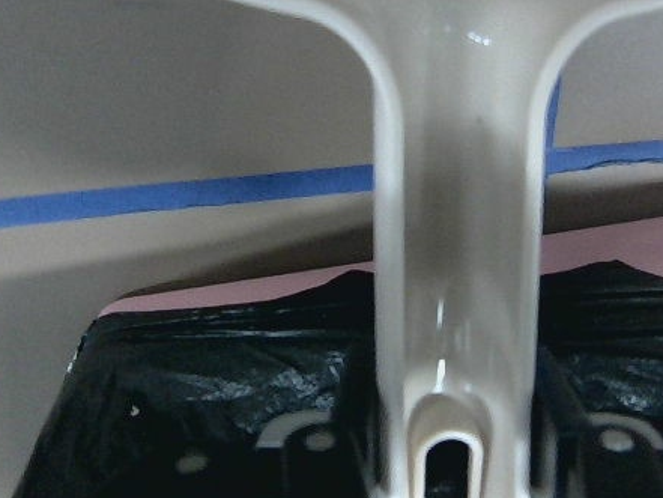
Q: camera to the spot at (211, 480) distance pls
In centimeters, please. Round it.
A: Roughly 10 centimeters
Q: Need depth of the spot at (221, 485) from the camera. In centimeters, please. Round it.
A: Roughly 10 centimeters
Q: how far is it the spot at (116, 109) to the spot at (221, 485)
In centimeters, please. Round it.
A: Roughly 12 centimeters
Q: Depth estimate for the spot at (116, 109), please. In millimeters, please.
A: Roughly 187 millimeters
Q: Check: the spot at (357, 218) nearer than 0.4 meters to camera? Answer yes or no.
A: Yes
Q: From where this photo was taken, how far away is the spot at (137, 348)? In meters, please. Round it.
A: Roughly 0.18 meters
